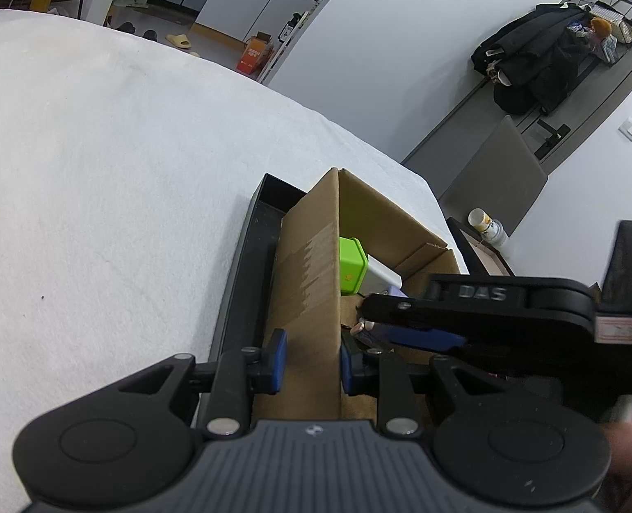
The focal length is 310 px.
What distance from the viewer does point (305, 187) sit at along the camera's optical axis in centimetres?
40.8

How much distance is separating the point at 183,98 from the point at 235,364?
421 mm

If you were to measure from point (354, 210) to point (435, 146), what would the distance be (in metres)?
1.51

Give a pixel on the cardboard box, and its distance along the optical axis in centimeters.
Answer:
(316, 278), 17.4 centimeters

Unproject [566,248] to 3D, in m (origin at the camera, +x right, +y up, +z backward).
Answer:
(0.845, 0.037, -0.773)

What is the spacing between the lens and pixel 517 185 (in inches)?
33.98

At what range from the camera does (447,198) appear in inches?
32.79

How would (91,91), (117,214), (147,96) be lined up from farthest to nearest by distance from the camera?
(147,96) → (91,91) → (117,214)

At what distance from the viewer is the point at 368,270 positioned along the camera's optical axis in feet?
0.93

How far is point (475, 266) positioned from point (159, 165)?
65.1cm

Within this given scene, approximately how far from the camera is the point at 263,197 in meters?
0.32

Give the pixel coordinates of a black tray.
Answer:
(251, 253)

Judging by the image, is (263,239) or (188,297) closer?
(188,297)

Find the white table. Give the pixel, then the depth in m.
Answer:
(111, 196), 0.216 m

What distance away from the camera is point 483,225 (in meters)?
0.84

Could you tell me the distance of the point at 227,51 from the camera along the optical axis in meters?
1.91

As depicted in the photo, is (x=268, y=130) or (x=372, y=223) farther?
(x=268, y=130)

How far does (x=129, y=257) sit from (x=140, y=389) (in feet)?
0.53

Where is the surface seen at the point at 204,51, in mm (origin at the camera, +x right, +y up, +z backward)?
(-776, 1436, -1674)

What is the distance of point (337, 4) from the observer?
104.4 cm
